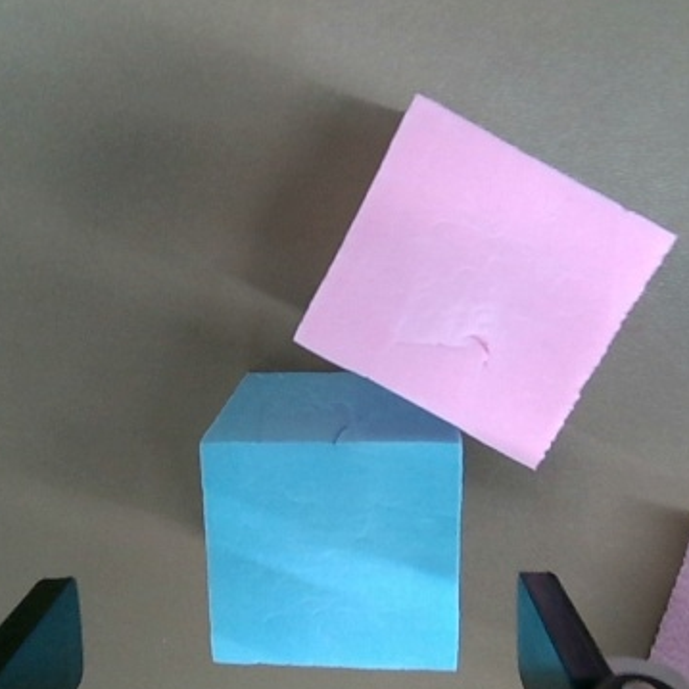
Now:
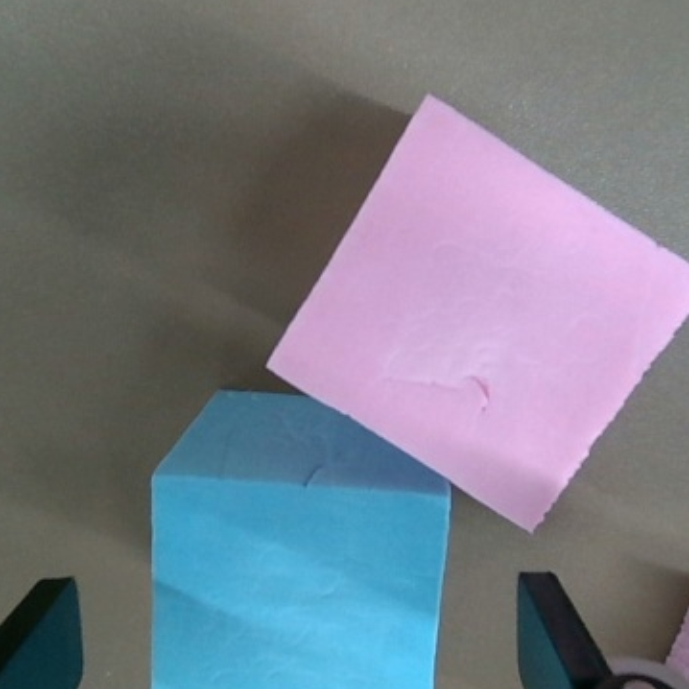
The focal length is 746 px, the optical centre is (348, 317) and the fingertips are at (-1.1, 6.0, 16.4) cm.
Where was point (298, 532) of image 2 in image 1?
[331, 484]
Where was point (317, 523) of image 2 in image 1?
[347, 475]
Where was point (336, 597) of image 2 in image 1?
[368, 540]
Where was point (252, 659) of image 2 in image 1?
[298, 600]
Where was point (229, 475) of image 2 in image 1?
[266, 439]
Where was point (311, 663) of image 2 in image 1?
[350, 600]
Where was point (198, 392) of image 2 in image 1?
[230, 375]
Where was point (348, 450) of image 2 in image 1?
[369, 413]
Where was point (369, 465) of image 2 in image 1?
[388, 423]
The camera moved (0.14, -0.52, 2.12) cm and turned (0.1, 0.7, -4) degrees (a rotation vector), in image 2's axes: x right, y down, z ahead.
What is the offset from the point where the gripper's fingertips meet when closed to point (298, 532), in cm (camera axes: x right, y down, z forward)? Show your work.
In image 1: (331, 484)
Lens distortion: small
With the camera's turn undone = (331, 484) rotated by (-0.1, -0.7, 4) degrees = (310, 484)
Parallax in y = 484 - 532 = -48 px
Pixels from centre = 484 - 317 = 167 px
Depth = (focal length * move down - pixels from centre * move ahead) / parallax = (746 * (-0.52) - 167 * 2.12) / (-48) = (-387.92 - 354.04) / (-48) = -741.96 / (-48) = 15.5 cm
Right of the camera = (x - centre x) * depth / focal length = (298 - 348) * 15.5 / 746 = -1.0 cm
Down from the camera = (y - centre y) * depth / focal length = (532 - 317) * 15.5 / 746 = 4.5 cm
Offset = (right, down, depth) - fingertips = (-1.0, 4.5, 15.5) - (-1.1, 6.0, 16.4) = (0.1, -1.5, -0.9) cm
Between the fingers? maybe
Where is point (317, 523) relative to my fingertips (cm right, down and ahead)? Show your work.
In image 1: (347, 475)
Lens distortion: small
With the camera's turn undone = (347, 475) rotated by (-0.1, -0.7, 4) degrees = (327, 476)
Parallax in y = 476 - 523 = -47 px
Pixels from centre = 476 - 317 = 159 px
Depth = (focal length * move down - pixels from centre * move ahead) / parallax = (746 * (-0.52) - 159 * 2.12) / (-47) = (-387.92 - 337.08) / (-47) = -725 / (-47) = 15.4 cm
Right of the camera = (x - centre x) * depth / focal length = (317 - 348) * 15.4 / 746 = -0.6 cm
Down from the camera = (y - centre y) * depth / focal length = (523 - 317) * 15.4 / 746 = 4.3 cm
Offset = (right, down, depth) - fingertips = (-0.6, 4.3, 15.4) - (-1.1, 6.0, 16.4) = (0.5, -1.7, -1.0) cm
Between the fingers? no
